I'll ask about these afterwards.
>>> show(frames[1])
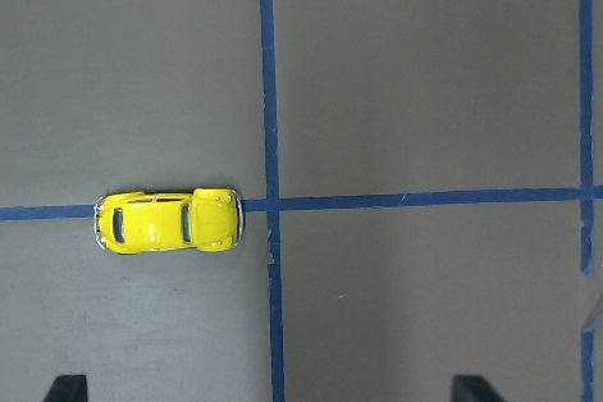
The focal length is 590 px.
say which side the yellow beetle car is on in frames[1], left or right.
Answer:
Left
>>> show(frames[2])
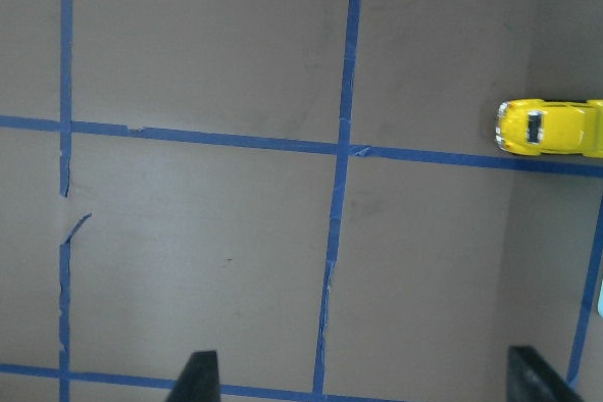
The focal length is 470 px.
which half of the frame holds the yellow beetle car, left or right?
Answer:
Right
